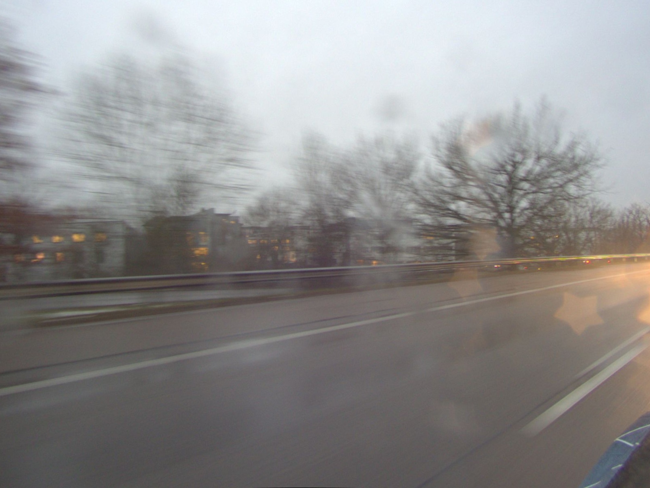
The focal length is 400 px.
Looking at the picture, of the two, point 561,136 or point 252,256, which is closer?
point 561,136

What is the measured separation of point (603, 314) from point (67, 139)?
15.0 m

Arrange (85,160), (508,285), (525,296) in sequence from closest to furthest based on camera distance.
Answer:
(525,296), (85,160), (508,285)

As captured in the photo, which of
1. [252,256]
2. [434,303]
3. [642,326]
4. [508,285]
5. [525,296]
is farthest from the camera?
[252,256]

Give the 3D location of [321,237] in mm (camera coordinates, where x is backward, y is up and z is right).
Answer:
(-21352, 316, -195)

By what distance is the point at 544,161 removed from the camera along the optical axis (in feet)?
83.9

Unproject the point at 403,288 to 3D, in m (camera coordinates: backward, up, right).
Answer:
(-13.44, -1.39, 2.56)

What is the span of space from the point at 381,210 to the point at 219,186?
14.0 m

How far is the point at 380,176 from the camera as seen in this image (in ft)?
95.8

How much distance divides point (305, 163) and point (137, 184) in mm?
10342

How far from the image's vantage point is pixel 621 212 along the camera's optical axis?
4876 cm

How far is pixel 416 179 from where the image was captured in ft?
90.1

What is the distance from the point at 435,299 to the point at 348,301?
2.43m

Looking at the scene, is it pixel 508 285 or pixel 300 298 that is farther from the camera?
pixel 508 285

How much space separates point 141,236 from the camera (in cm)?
1439

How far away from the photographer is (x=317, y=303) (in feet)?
32.5

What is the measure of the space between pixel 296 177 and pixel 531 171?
16051 mm

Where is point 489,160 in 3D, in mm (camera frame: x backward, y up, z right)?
(-29303, 5745, 11692)

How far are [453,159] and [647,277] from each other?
38.6 ft

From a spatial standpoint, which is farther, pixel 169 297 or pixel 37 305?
pixel 169 297

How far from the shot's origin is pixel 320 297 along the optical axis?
1091 cm

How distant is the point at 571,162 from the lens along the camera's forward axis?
24764 millimetres

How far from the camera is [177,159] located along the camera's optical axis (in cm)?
1410
